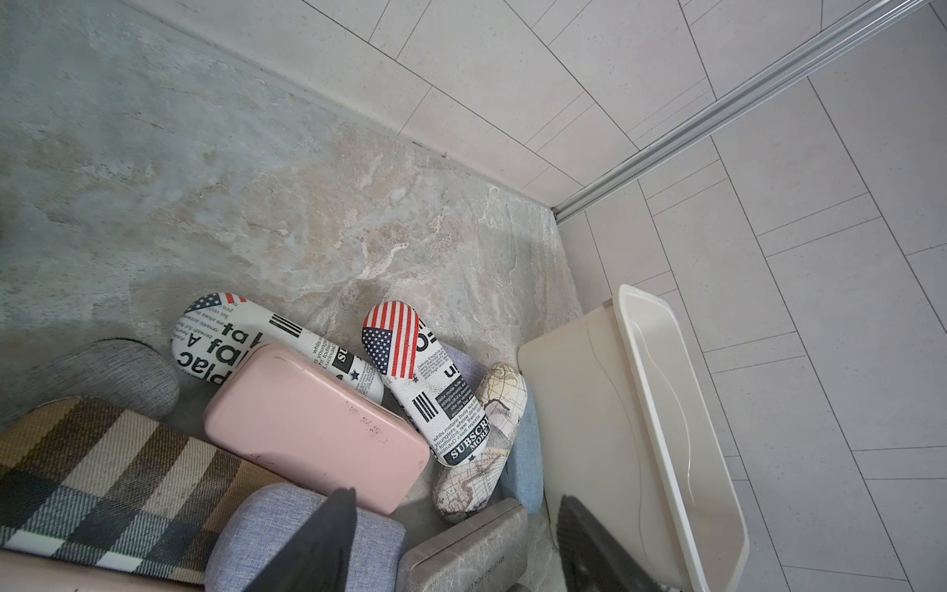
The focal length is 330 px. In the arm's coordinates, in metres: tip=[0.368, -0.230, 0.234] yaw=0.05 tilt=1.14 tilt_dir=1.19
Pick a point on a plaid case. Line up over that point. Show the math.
Plaid case: pixel (123, 496)
Going straight down, the gripper lands at: (291, 501)
Offset right in the image ≈ -0.073 m
Offset up in the image ≈ 0.002 m
Image right, in the arm's axes = (cos(yaw), sin(yaw)) = (cos(0.05), sin(0.05)) = (0.999, 0.050)
Image up, in the arm's axes = (-sin(yaw), cos(yaw)) = (-0.050, 0.999)
Move = offset right × image right + offset up × image up = -0.073 × (0.999, 0.050) + 0.002 × (-0.050, 0.999) = (-0.073, -0.002) m
Target = tip + move = (0.368, -0.230) + (-0.073, -0.002) = (0.295, -0.232) m
Distance to move = √((-0.073)² + (-0.002)²) = 0.073 m
Lined up before the move (within 0.02 m)? 0.073 ≥ 0.02, so no
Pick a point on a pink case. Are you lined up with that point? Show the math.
Pink case: pixel (284, 416)
Going straight down, the gripper lands at: (291, 501)
Offset right in the image ≈ -0.008 m
Offset up in the image ≈ 0.047 m
Image right, in the arm's axes = (cos(yaw), sin(yaw)) = (cos(0.05), sin(0.05)) = (0.999, 0.050)
Image up, in the arm's axes = (-sin(yaw), cos(yaw)) = (-0.050, 0.999)
Move = offset right × image right + offset up × image up = -0.008 × (0.999, 0.050) + 0.047 × (-0.050, 0.999) = (-0.010, 0.047) m
Target = tip + move = (0.368, -0.230) + (-0.010, 0.047) = (0.358, -0.183) m
Distance to move = √((-0.010)² + 0.047²) = 0.048 m
Lined up (within 0.02 m)? 0.048 ≥ 0.02, so no
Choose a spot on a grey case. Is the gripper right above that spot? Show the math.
Grey case: pixel (475, 558)
Going straight down, the gripper lands at: (291, 501)
Offset right in the image ≈ 0.163 m
Offset up in the image ≈ -0.040 m
Image right, in the arm's axes = (cos(yaw), sin(yaw)) = (cos(0.05), sin(0.05)) = (0.999, 0.050)
Image up, in the arm's axes = (-sin(yaw), cos(yaw)) = (-0.050, 0.999)
Move = offset right × image right + offset up × image up = 0.163 × (0.999, 0.050) + (-0.040) × (-0.050, 0.999) = (0.165, -0.032) m
Target = tip + move = (0.368, -0.230) + (0.165, -0.032) = (0.533, -0.262) m
Distance to move = √(0.165² + (-0.032)²) = 0.168 m
Lined up (within 0.02 m)? 0.168 ≥ 0.02, so no
